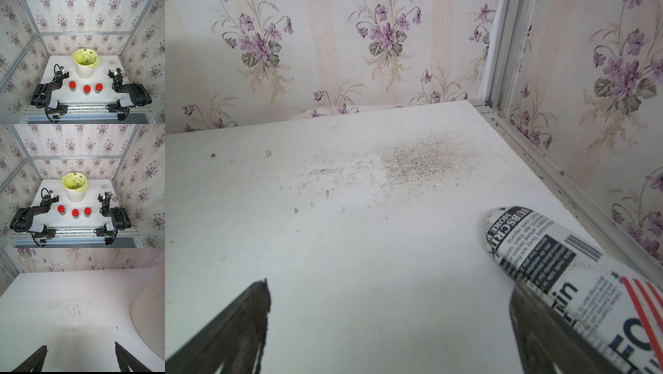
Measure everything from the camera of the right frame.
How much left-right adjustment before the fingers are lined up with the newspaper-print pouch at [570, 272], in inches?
Roughly 5.4 inches right for the newspaper-print pouch at [570, 272].
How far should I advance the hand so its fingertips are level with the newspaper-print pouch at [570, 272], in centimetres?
7.1 centimetres from the fingertips.
